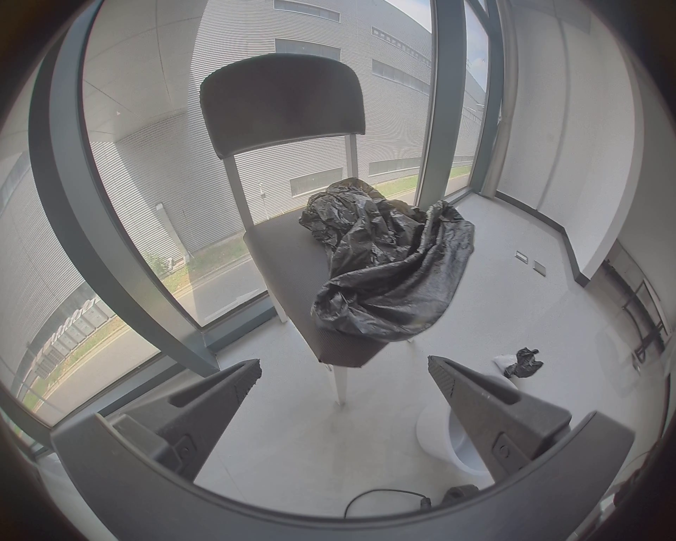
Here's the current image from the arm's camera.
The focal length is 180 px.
Distance from camera to the spot at pixel (482, 206): does it exceed 100 in?
Answer: no
Which sits closer to the camera, the spot at pixel (232, 235) or the spot at pixel (379, 119), in this frame?
Answer: the spot at pixel (232, 235)
Say whether the spot at pixel (261, 170) is located less than 11 in from the camera that shot this.
Answer: no
Is the spot at pixel (199, 268) or the spot at pixel (309, 244) the nearer one?
Answer: the spot at pixel (309, 244)
